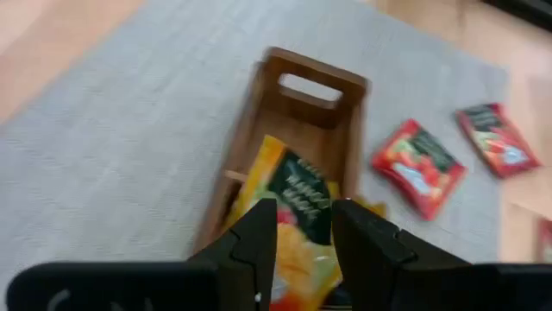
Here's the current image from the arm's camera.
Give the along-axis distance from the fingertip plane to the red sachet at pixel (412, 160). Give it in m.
0.124 m
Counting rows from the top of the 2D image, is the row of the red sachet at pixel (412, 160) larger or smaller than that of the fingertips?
smaller
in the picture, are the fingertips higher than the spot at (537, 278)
yes
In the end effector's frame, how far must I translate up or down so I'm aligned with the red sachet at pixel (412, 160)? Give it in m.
0.029 m down
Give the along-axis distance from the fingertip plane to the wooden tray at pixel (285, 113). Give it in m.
0.115 m
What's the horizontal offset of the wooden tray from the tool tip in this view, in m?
0.007 m to the left
